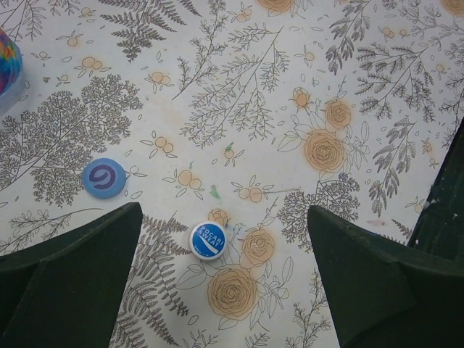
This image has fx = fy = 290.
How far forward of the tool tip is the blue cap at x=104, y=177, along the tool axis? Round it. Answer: 6 cm
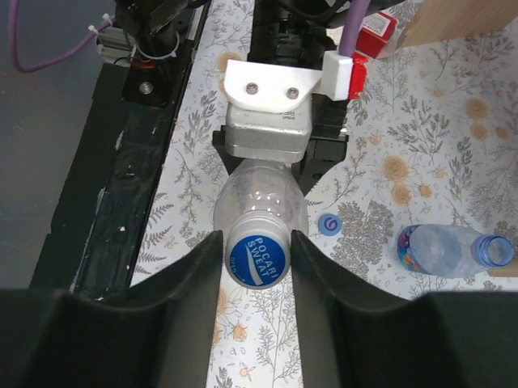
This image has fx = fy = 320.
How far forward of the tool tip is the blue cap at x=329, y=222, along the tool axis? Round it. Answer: 18 cm
